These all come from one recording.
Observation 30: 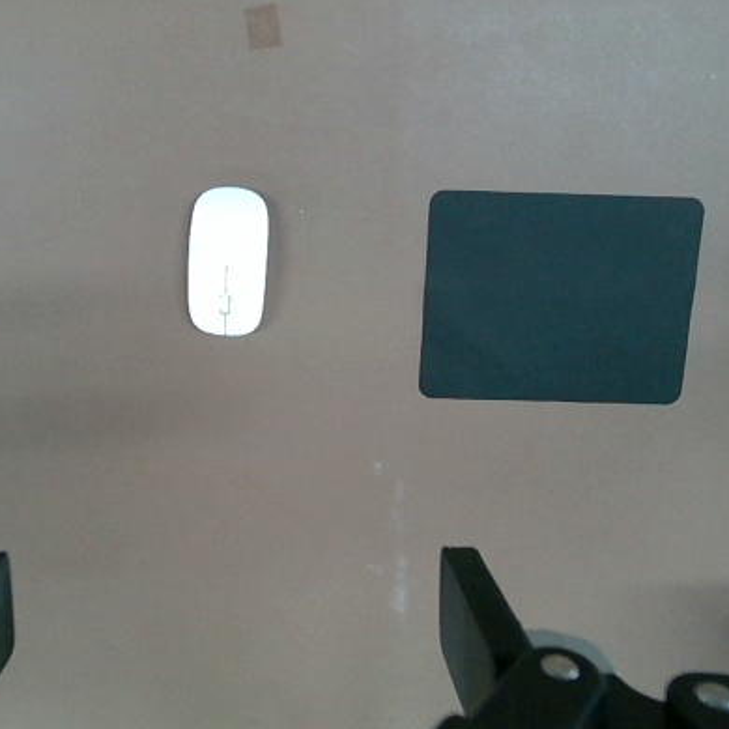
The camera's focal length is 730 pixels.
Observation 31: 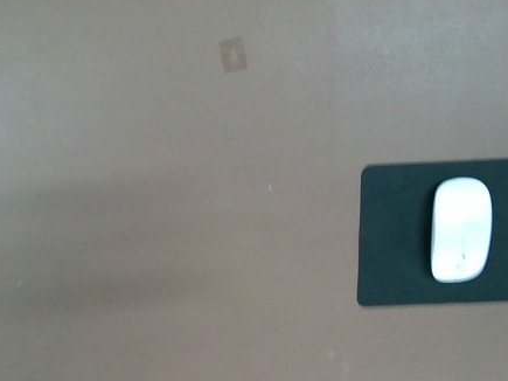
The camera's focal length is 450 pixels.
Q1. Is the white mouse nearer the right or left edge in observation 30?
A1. left

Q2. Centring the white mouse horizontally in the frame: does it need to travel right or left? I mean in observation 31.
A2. left

